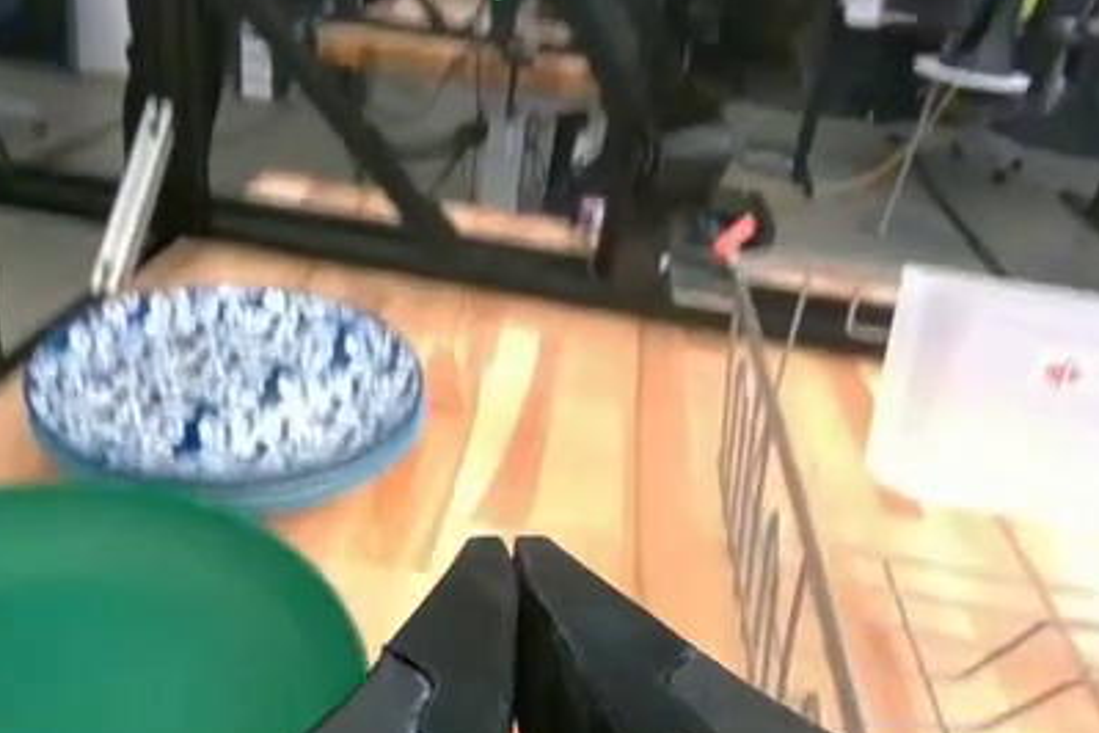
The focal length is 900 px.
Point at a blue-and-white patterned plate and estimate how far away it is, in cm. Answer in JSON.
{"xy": [207, 384], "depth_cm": 50.5}
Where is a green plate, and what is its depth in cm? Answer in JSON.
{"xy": [64, 624], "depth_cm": 36.1}
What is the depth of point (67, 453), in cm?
43.0
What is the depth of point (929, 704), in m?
0.39
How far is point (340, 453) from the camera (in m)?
0.45
